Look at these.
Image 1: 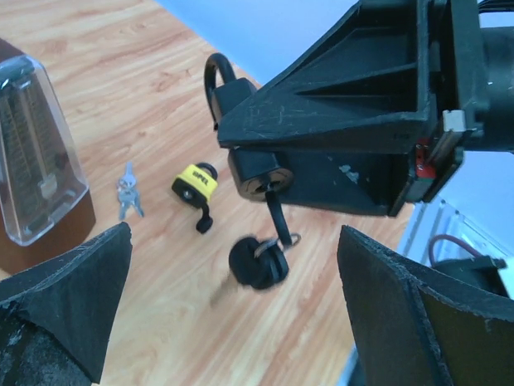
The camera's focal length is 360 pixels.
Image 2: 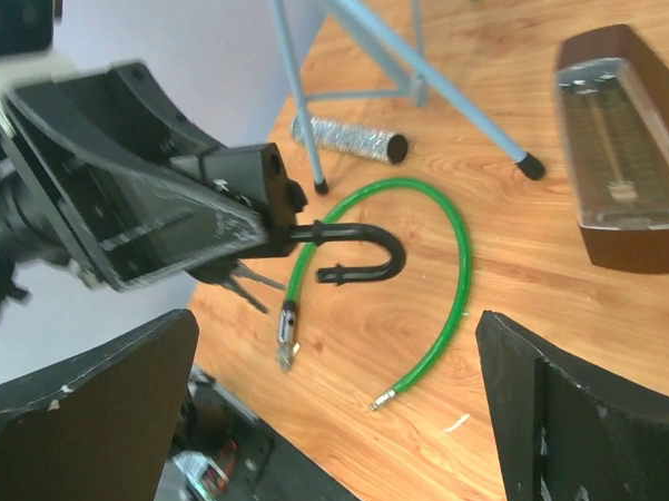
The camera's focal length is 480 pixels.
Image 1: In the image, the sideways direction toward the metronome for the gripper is left.
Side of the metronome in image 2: right.
